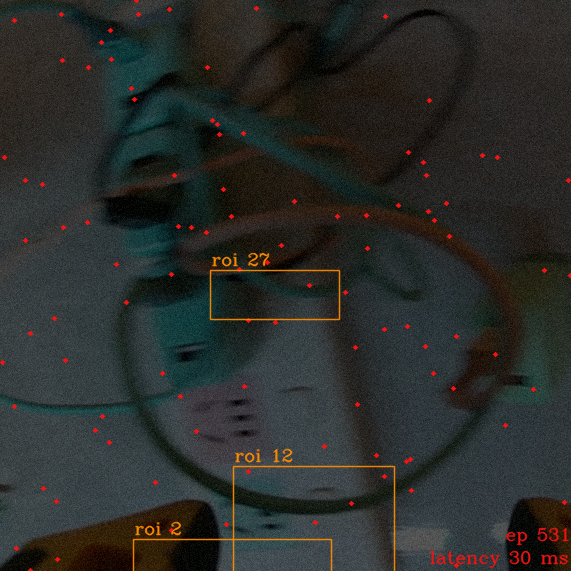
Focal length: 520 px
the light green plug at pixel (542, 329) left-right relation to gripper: Right.
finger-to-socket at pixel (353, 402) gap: 11.1 cm.
